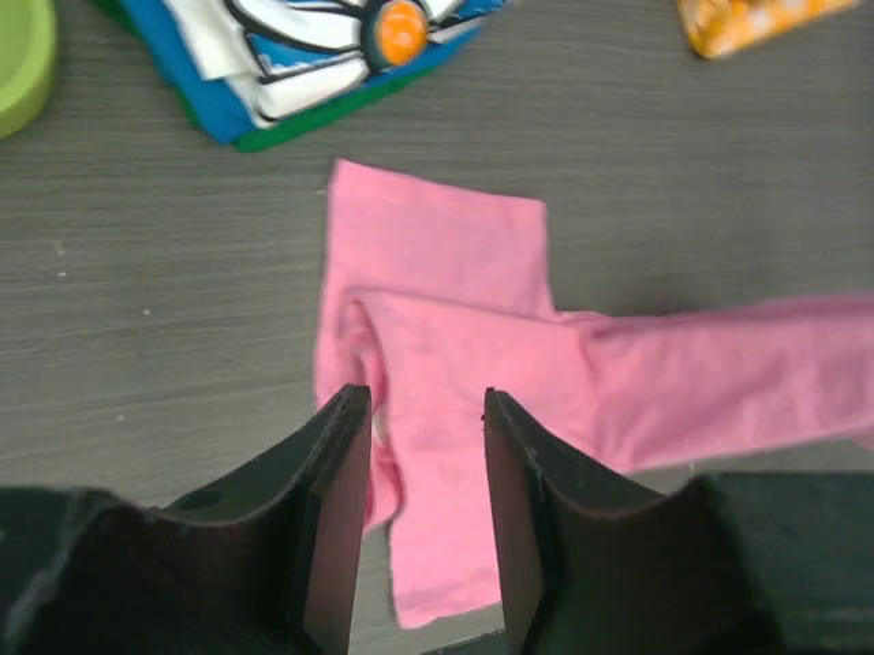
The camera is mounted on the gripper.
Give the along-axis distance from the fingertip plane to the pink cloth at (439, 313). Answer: 20.3 cm
